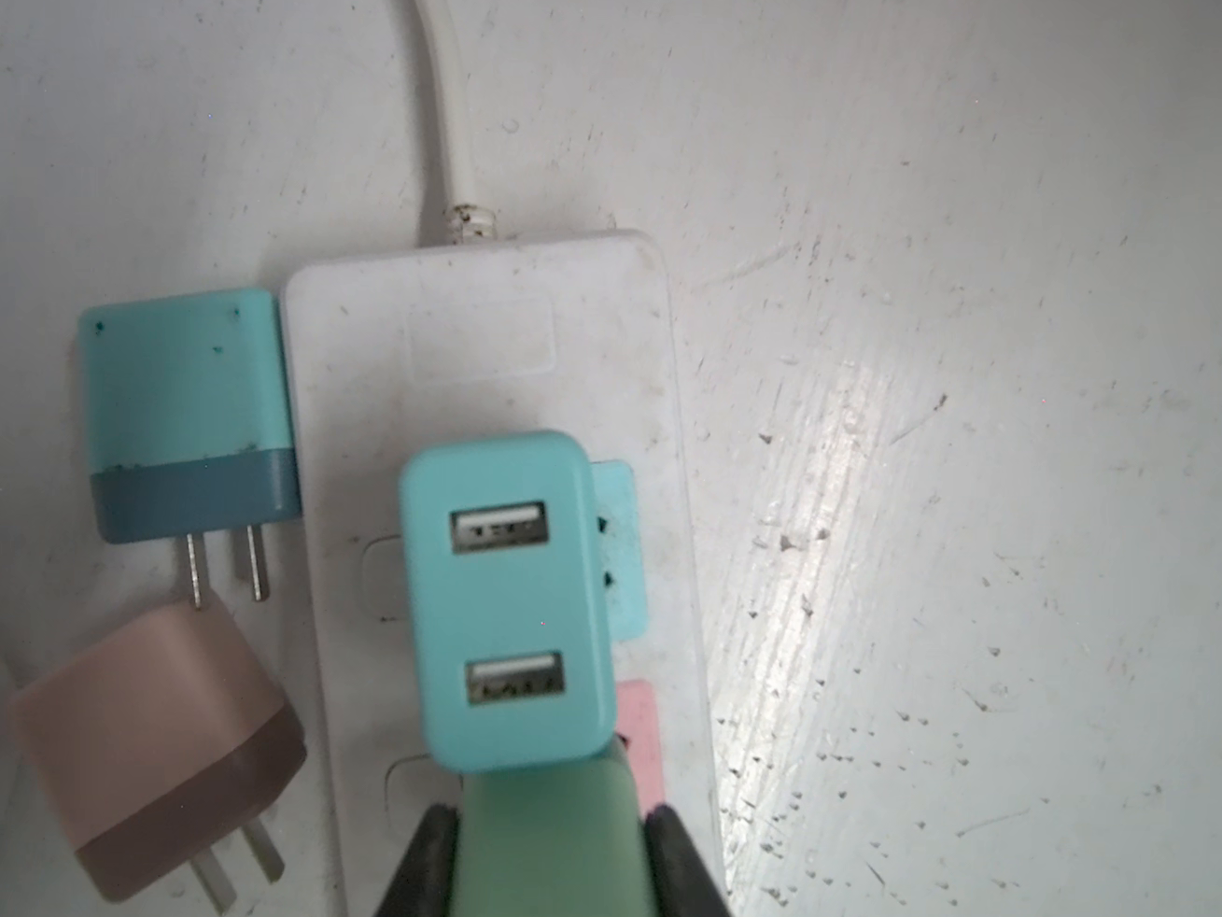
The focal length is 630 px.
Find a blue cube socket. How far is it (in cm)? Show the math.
Position in the image: (499, 498)
Edge pixels: (412, 612), (604, 592)
Apparent span = sqrt((604 - 412)^2 + (612 - 592)^2) = 193 px
Real span: about 2.5 cm
Distance = focal length * real span / apparent span = 630 * 2.5 / 193 = 8.2 cm
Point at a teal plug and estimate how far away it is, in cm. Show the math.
Position in the image: (182, 361)
Edge pixels: (89, 463), (291, 439)
Apparent span = sqrt((291 - 89)^2 + (463 - 439)^2) = 203 px
Real span: about 4.0 cm
Distance = focal length * real span / apparent span = 630 * 4.0 / 203 = 12.4 cm
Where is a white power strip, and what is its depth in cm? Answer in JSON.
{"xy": [487, 338], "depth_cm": 12.5}
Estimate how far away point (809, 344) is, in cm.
15.9
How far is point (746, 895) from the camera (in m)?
0.16
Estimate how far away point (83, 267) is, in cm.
15.0
